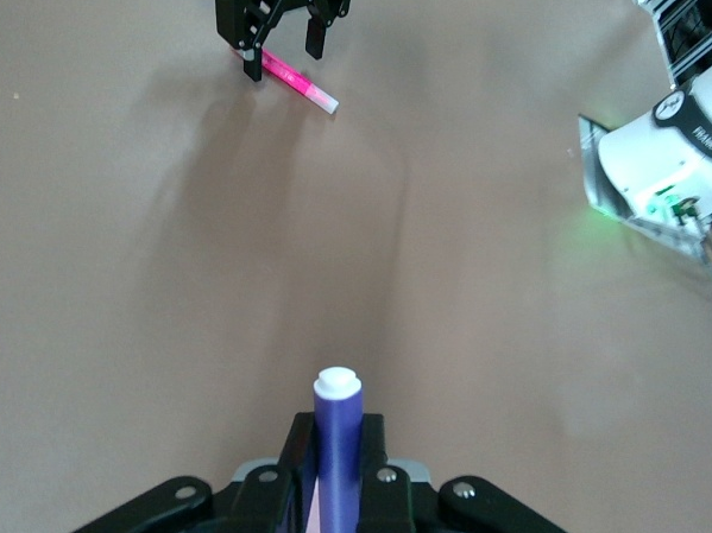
How far into the scene is the magenta pen at 300,83, counting from the camera, in meters?
approx. 0.508 m
I need to know if the spot at 238,14 is closer than 0.2 m to the camera.
no
At what distance from the camera does the spot at 266,344 appear, in meters?
approx. 0.378 m
Depth comparison between the spot at 335,132 and the spot at 384,473: which is farther?
the spot at 335,132
Tell me how far it is between the spot at 453,247 and the spot at 335,132. Report lengths in meters.
approx. 0.183 m
distance camera the spot at 251,356
Report lengths in meters.
approx. 0.369 m
